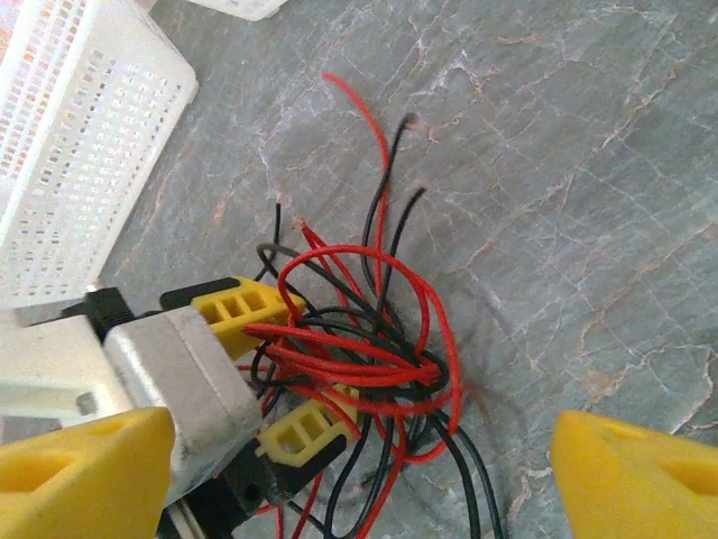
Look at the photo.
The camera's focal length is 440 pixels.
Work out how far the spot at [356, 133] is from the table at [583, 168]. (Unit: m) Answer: about 0.133 m
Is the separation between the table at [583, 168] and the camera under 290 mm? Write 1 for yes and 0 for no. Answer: 1
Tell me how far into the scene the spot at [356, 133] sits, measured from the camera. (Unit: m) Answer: about 0.262 m
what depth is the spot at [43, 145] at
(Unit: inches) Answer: about 12.9 in
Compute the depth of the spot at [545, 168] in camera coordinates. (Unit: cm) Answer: about 18.5 cm
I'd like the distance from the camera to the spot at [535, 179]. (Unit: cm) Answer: about 18.7 cm
